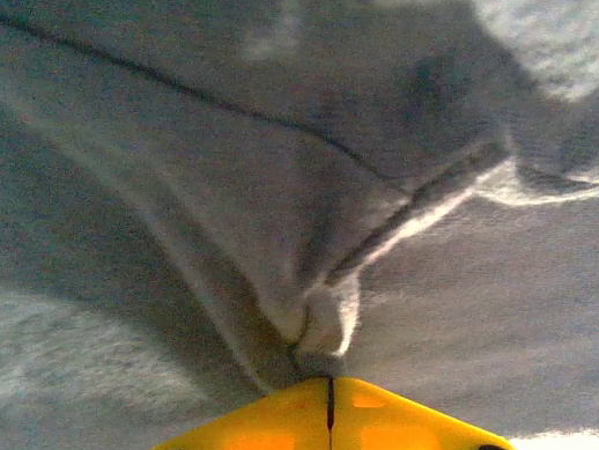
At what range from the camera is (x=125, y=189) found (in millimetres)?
64

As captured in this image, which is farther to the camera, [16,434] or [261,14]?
[16,434]

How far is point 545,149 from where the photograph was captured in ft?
0.214

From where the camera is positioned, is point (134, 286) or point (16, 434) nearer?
point (134, 286)

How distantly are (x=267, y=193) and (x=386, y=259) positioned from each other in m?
0.024

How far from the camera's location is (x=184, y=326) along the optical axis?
0.271ft

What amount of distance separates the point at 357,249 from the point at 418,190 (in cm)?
1.3

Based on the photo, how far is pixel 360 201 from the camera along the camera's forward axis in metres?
0.069

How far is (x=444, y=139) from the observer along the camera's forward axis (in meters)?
0.064

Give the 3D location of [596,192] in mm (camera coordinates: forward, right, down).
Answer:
(71, 48, -5)

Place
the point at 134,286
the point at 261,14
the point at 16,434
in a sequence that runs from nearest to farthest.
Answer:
1. the point at 261,14
2. the point at 134,286
3. the point at 16,434

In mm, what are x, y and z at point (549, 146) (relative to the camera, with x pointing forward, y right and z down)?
(65, 37, -12)

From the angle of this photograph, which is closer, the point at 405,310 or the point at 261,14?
the point at 261,14

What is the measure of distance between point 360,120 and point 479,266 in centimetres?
3.8

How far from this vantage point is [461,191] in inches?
2.69

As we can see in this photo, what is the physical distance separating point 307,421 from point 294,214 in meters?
0.033

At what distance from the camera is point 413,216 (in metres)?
0.070

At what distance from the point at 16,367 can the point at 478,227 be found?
0.085m

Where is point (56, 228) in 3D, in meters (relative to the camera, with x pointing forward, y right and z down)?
(0.067, -0.035, 0.001)

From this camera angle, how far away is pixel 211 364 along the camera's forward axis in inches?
3.55

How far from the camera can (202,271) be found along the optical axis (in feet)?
0.244

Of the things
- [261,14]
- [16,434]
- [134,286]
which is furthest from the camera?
[16,434]
